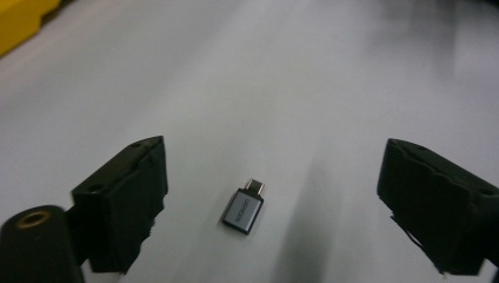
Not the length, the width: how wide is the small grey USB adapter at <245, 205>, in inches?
0.5 inches.
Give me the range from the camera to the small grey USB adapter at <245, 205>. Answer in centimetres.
12.5 centimetres.
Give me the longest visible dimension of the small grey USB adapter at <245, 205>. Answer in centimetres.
2.6 centimetres.
